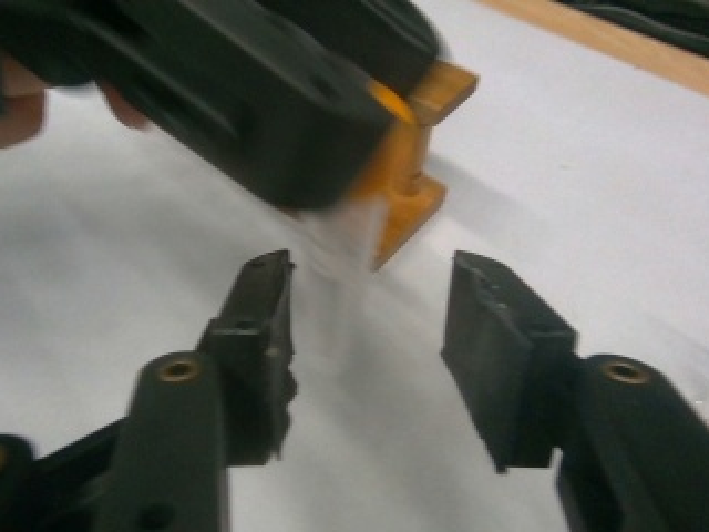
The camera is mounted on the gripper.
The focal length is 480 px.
Q: I'd like the distance from the camera to the spot at (670,282). Roughly is fine. Tell me briefly.
A: Looks like 27 cm.
Q: Farther one, the spot at (258,440) or the spot at (410,422)? Tell me briefly.
A: Farther: the spot at (410,422)
Q: Depth reading at the spot at (552,380)? Roughly is fine. Answer in a sentence.
A: Its depth is about 8 cm.
Q: How far away does the spot at (100,369) sit from the point where this was shot? Roughly is fine. Tell me briefly.
A: About 22 cm from the camera.
Q: which of the spot at (397,484) and the spot at (209,196) does the camera see from farther away
Tell me briefly.
A: The spot at (209,196), by depth.
Q: How far is the spot at (552,380) away from the spot at (100,369)? Roughly is fine. Tell me briefly.
A: Best guess: 21 cm.
